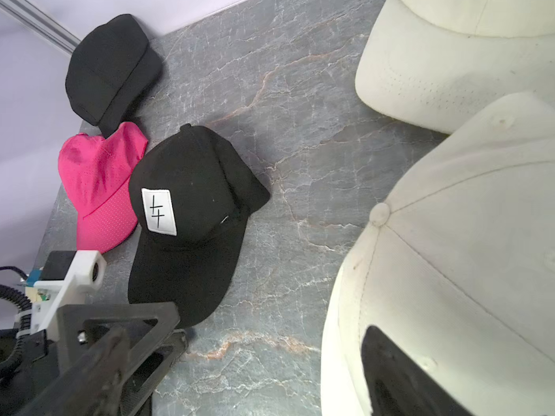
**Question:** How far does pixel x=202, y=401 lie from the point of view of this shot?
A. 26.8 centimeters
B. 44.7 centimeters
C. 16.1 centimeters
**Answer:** A

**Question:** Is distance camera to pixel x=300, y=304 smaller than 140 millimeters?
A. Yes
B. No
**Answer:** B

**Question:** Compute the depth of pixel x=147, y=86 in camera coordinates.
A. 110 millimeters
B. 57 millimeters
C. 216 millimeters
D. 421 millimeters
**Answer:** D

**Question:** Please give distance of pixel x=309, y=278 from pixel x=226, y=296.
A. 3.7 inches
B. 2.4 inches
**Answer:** A

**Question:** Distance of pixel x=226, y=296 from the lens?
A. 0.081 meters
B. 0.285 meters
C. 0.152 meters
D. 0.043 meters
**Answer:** B

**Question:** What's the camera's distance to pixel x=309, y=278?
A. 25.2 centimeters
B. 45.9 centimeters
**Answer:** A

